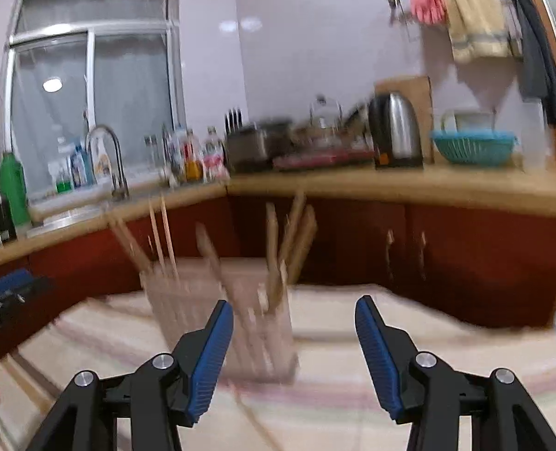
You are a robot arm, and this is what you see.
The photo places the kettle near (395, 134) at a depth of 694 mm.
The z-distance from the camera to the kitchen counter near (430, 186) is 501 mm.
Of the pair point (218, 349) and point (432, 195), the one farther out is point (432, 195).
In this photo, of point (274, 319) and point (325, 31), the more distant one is point (325, 31).
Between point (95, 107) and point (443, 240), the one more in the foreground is point (443, 240).
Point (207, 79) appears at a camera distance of 1560 mm.
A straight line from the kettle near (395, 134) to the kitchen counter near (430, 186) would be 258 mm long.
